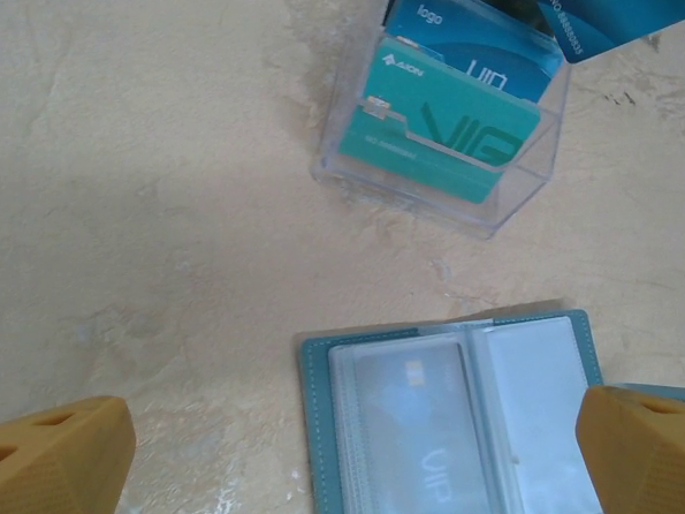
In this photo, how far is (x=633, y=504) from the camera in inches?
3.00

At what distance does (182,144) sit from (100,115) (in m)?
0.035

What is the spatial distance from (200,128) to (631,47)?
0.339m

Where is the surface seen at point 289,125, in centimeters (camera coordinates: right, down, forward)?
(-2.6, -6.6, 22.3)

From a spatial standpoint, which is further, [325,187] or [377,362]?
[325,187]

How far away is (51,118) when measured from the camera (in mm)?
185

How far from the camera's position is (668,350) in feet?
0.903

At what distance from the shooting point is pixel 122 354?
17.4 centimetres

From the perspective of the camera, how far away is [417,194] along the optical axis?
0.779 feet

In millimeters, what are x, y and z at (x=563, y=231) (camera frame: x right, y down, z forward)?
(134, -16, 269)

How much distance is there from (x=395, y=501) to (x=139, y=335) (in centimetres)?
12.5

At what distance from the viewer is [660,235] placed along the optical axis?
299mm

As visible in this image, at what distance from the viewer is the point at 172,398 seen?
17.6 cm

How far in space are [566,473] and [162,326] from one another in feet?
0.647

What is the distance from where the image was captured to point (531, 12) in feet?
0.713

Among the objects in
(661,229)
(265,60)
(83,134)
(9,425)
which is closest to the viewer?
(9,425)

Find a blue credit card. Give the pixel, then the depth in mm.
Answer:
(610, 2), 168 mm

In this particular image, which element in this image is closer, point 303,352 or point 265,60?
point 303,352
